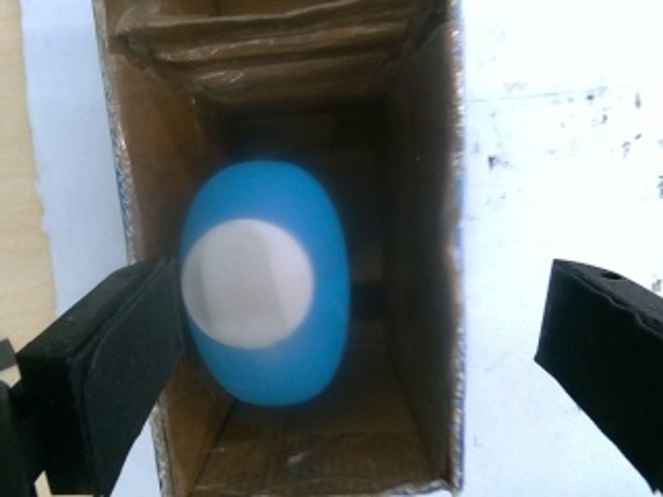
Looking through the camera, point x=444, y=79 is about 13 cm away.
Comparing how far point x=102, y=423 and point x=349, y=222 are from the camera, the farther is point x=349, y=222.
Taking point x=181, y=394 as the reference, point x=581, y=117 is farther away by 14 cm.
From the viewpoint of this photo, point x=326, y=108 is 27 cm away.
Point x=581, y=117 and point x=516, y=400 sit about 20 cm from each other.
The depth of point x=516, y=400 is 32 cm.
